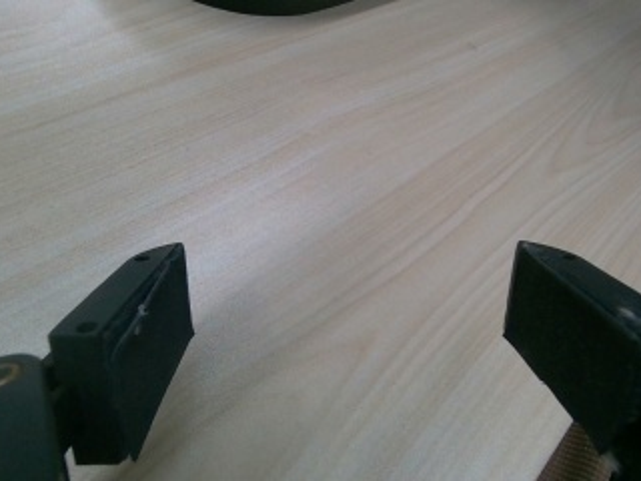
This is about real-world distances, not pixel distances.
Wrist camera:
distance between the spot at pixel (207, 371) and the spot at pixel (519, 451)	10.8 centimetres
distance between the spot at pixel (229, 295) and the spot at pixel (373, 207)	6.8 centimetres
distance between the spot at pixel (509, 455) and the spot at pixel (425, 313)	5.3 centimetres
